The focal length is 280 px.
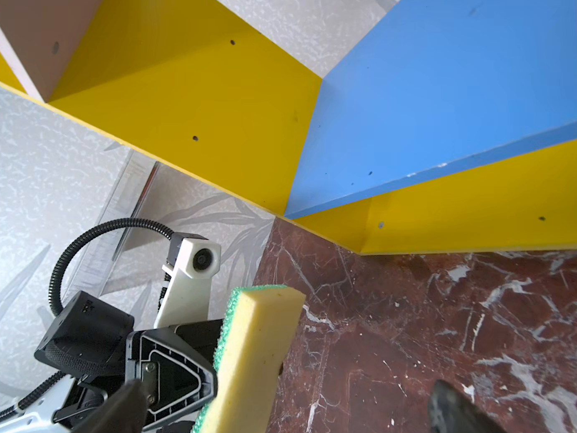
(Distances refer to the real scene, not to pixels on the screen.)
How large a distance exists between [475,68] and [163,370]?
28.3 centimetres

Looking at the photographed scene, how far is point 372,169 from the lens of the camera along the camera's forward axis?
0.228 meters

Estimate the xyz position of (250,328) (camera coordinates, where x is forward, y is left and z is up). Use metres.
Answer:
(0.162, 0.023, -0.062)

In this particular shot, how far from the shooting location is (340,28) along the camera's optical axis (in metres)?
0.593

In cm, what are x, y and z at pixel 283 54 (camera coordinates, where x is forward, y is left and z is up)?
(38.8, 0.7, 20.2)

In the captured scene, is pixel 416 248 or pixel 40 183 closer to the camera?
pixel 416 248

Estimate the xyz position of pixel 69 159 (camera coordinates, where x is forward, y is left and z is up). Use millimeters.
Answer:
(649, 509, 122)

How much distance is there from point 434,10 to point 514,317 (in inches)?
9.56

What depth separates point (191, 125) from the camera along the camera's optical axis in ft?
1.040

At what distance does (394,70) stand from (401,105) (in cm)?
4.7

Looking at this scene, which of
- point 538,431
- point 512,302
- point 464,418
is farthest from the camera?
point 512,302

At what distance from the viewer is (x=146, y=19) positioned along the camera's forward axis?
0.310 meters

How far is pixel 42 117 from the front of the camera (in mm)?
631

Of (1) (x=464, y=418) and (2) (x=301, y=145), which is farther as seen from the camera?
(2) (x=301, y=145)

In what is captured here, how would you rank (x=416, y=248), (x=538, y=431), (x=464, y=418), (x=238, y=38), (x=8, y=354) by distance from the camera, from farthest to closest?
(x=8, y=354) → (x=238, y=38) → (x=416, y=248) → (x=538, y=431) → (x=464, y=418)

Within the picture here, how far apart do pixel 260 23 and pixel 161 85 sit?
447 millimetres

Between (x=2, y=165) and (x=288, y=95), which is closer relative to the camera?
(x=288, y=95)

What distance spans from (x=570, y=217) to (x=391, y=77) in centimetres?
17.2

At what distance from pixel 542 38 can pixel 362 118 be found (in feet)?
0.455

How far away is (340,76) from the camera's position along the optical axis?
14.20 inches

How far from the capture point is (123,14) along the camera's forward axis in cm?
30.0

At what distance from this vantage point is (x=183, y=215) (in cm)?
75.6

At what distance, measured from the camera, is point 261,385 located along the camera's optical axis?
18.4 cm
